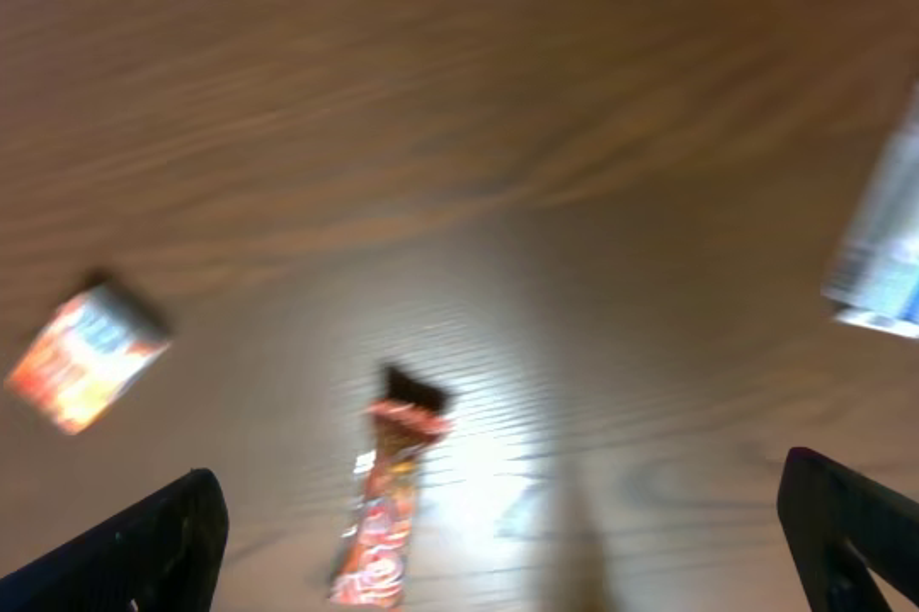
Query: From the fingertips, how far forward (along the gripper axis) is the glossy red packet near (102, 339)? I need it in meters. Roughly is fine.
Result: The forward offset of the glossy red packet near (102, 339) from the gripper's fingertips along the tool axis is 0.20 meters.
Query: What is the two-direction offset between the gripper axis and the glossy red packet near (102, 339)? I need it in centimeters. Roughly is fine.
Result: In gripper coordinates, pointing the fingers straight at the glossy red packet near (102, 339) calls for a shift of 22 centimeters to the left and 8 centimeters down.
